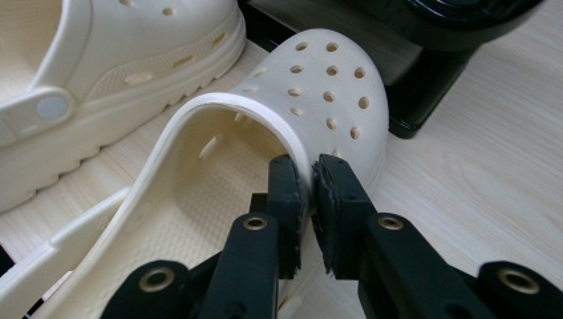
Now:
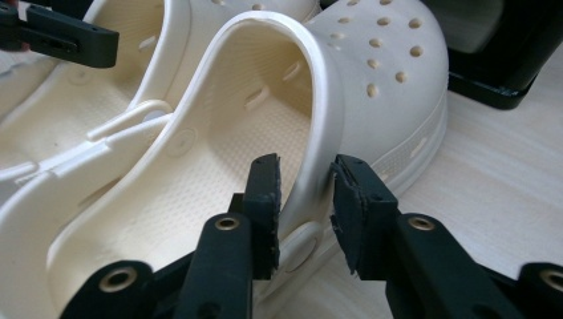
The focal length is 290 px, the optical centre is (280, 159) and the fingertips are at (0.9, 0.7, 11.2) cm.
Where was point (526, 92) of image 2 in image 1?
[420, 127]
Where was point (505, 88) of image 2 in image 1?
[406, 123]
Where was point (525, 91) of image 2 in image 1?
[419, 125]
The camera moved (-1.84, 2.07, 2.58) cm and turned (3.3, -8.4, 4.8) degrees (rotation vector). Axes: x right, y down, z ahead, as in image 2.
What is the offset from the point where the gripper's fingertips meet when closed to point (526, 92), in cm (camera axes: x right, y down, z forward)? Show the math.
In image 1: (420, 127)
Lens distortion: small
Corrected for the turn = (420, 127) rotated by (-3.3, 8.4, -4.8) degrees = (473, 127)
Disparity in x = 473 − 526 = -53 px
Pixels from centre = 473 − 280 = 193 px
Depth = (focal length × move right − pixels from centre × move ahead) / disparity = (290 × (-1.84) − 193 × 2.58) / (-53) = (-533.6 − 497.94) / (-53) = -1031.54 / (-53) = 19.5 cm
Right of the camera = (x − centre x) × depth / focal length = (526 − 280) × 19.5 / 290 = 16.5 cm
Down from the camera = (y − centre y) × depth / focal length = (92 − 159) × 19.5 / 290 = -4.5 cm
From the fingertips = (right, down, depth) − fingertips = (16.5, -4.5, 19.5) − (0.9, 0.7, 11.2) = (15.6, -5.2, 8.3) cm
Between the fingers? no
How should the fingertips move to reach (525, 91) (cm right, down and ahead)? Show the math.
In image 1: (419, 125)
Lens distortion: small
Corrected for the turn = (419, 125) rotated by (-3.3, 8.4, -4.8) degrees = (471, 125)
Disparity in x = 471 − 525 = -54 px
Pixels from centre = 471 − 280 = 191 px
Depth = (focal length × move right − pixels from centre × move ahead) / disparity = (290 × (-1.84) − 191 × 2.58) / (-54) = (-533.6 − 492.78) / (-54) = -1026.38 / (-54) = 19.0 cm
Right of the camera ≈ 16.2 cm
Down from the camera ≈ -4.5 cm
From the fingertips = (right, down, depth) − fingertips = (16.2, -4.5, 19.0) − (0.9, 0.7, 11.2) = (15.3, -5.2, 7.8) cm
Between the fingers? no
